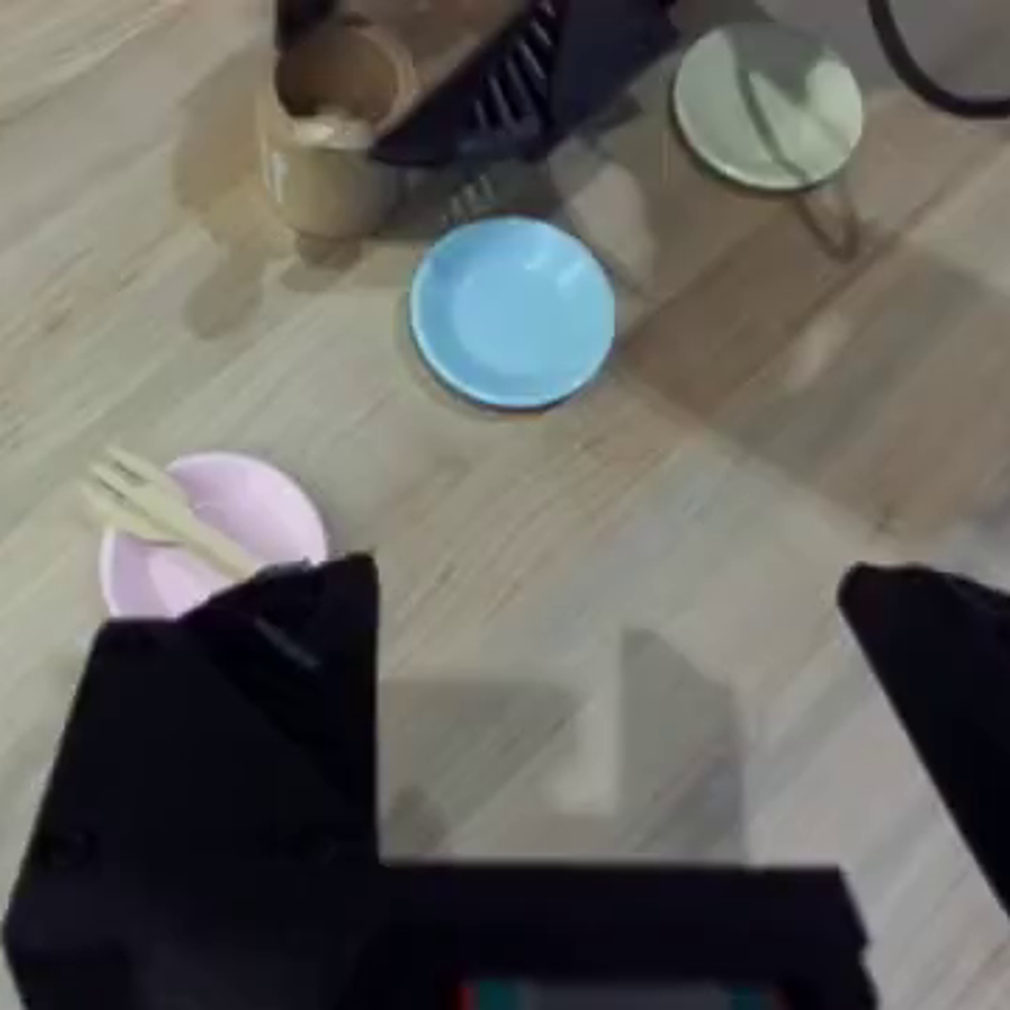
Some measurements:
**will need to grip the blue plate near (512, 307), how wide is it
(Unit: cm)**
7.7

